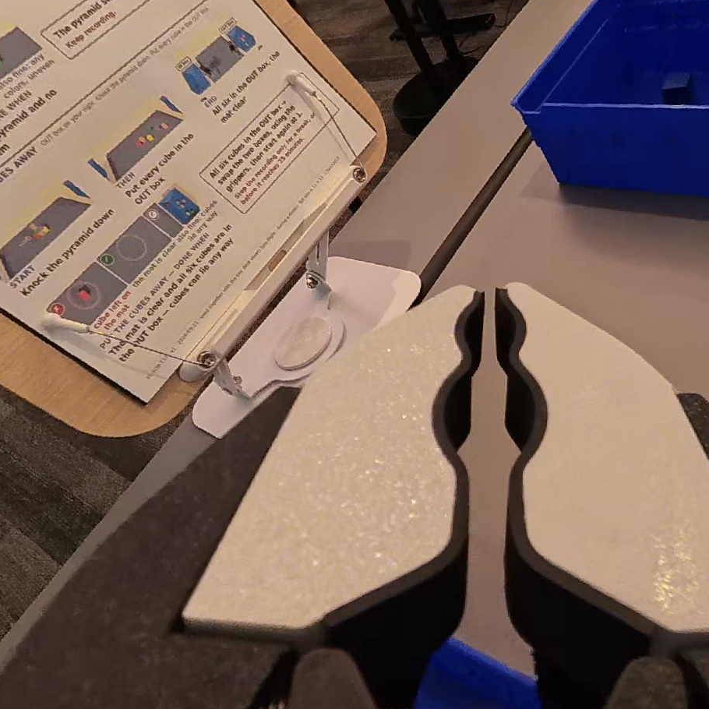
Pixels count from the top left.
[request] Is the spot at pixel column 358, row 398 nearer to the camera than the spot at pixel column 414, row 15, or the other way round?
[reply] It looks like the spot at pixel column 358, row 398 is nearer.
[request] What's the range from the camera to the spot at pixel column 456, row 602?
[reply] 7.6 centimetres from the camera.
[request] which is nearer, the spot at pixel column 229, row 438 or the spot at pixel column 221, row 317
[reply] The spot at pixel column 229, row 438 is closer.
